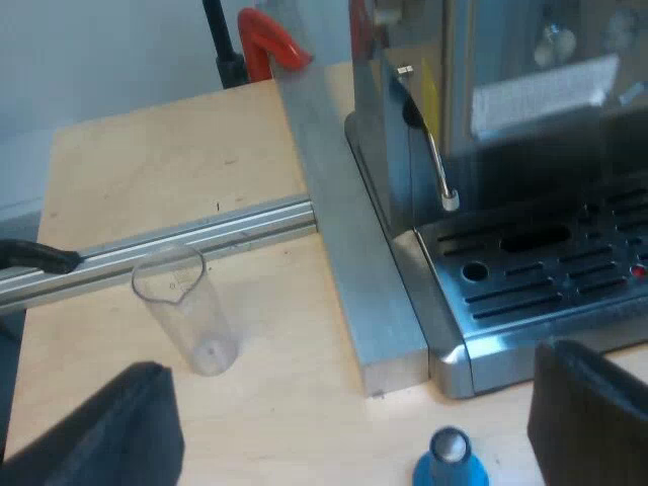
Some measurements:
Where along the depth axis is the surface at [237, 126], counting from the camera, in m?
Roughly 0.722 meters.
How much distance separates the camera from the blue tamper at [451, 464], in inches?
Looks like 14.4 inches.
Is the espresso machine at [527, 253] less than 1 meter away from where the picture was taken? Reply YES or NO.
YES
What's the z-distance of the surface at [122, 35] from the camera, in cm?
138.9 centimeters from the camera.
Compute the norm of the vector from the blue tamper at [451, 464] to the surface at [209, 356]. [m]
Just about 0.209 meters.
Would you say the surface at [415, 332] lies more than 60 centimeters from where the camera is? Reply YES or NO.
NO
